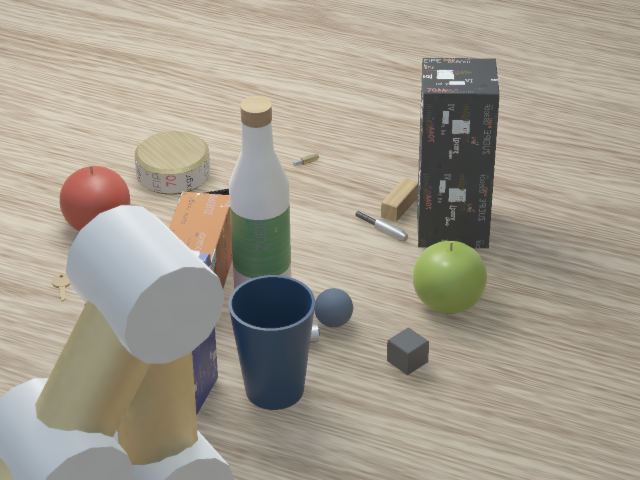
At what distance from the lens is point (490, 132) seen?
165.0cm

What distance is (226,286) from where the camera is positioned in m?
1.694

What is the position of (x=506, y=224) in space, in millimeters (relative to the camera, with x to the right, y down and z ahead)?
(205, -17, 1776)

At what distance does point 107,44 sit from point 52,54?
7.2 cm

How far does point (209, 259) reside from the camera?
4.878 ft

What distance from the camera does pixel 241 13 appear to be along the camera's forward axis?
215.0cm

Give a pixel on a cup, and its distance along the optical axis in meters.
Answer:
(272, 349), 1.485 meters

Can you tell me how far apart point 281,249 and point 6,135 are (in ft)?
1.530

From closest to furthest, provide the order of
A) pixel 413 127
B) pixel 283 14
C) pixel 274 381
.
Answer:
pixel 274 381 < pixel 413 127 < pixel 283 14

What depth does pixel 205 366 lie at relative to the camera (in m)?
1.536

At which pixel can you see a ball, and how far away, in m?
(333, 307), 1.614 m

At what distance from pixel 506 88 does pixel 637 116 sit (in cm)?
16.5

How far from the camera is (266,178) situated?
5.164ft

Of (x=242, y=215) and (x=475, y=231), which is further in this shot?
(x=475, y=231)

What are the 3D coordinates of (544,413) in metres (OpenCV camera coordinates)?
(0.214, 0.165, 1.538)

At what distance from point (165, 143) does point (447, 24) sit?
0.476m

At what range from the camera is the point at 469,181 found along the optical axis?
168.8 cm

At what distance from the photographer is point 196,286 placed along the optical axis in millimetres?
1132

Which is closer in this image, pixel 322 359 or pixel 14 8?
pixel 322 359
